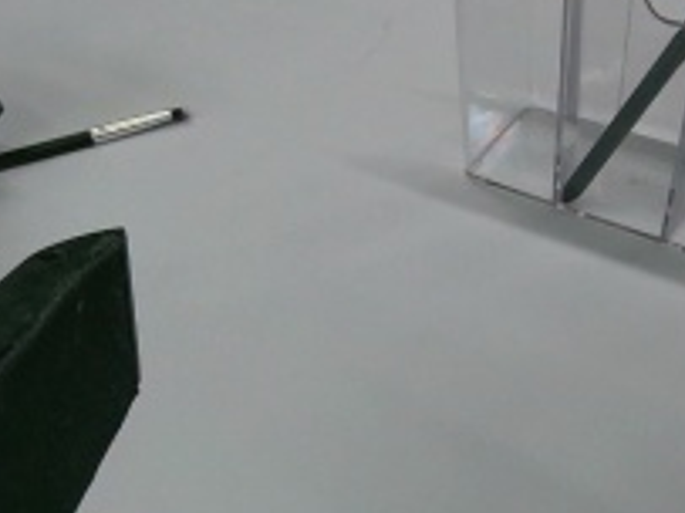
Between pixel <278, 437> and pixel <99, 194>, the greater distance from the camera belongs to pixel <99, 194>.
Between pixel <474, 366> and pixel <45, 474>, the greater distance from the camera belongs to pixel <474, 366>.
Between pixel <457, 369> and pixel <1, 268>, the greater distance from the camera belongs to pixel <1, 268>.
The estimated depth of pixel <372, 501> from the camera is 20.8 centimetres.
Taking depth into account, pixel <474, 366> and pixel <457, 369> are 0.5 centimetres apart.
